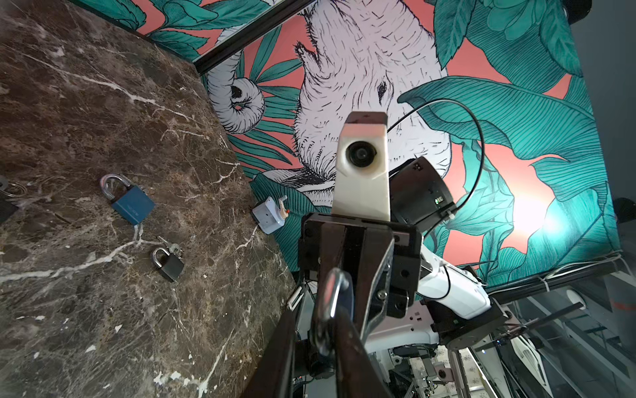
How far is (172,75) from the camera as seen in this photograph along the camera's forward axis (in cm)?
54.4

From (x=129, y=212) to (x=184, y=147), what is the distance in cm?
21.4

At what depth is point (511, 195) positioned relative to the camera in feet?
2.164

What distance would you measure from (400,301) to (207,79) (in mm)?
819

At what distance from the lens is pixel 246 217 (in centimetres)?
61.1

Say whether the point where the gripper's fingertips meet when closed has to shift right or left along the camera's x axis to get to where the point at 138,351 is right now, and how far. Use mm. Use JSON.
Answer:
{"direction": "left", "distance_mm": 209}

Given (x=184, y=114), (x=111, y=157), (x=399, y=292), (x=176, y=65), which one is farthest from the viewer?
(x=176, y=65)

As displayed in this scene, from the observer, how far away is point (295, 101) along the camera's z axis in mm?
710

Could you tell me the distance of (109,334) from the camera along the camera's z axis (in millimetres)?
251

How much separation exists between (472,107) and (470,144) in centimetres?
9.7

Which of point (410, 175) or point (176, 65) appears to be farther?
point (176, 65)

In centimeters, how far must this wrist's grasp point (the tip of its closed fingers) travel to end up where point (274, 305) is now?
54.0

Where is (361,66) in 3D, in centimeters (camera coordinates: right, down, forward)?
(14.9, -34.7, 66.2)

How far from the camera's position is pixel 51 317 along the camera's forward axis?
0.215m

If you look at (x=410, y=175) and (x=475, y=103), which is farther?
(x=475, y=103)

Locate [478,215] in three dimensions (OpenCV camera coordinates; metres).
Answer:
(0.516, 0.069, 0.687)

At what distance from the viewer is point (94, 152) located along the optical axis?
30.9 cm

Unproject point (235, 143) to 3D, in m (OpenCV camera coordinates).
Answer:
(-0.261, -0.156, 0.766)

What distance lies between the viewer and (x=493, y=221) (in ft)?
2.245

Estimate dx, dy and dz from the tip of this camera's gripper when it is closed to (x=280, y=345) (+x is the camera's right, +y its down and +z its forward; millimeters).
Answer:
(-9, -5, -22)

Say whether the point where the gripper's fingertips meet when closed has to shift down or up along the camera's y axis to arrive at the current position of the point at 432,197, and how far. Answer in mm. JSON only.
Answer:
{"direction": "up", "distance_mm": 45}

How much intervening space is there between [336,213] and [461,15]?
0.716 m

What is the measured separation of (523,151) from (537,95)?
0.453ft

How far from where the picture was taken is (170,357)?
30.2 centimetres

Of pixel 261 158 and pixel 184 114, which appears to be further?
pixel 261 158

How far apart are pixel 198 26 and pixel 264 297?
67.5 cm

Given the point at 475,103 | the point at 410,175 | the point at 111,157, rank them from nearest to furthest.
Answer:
the point at 410,175
the point at 111,157
the point at 475,103
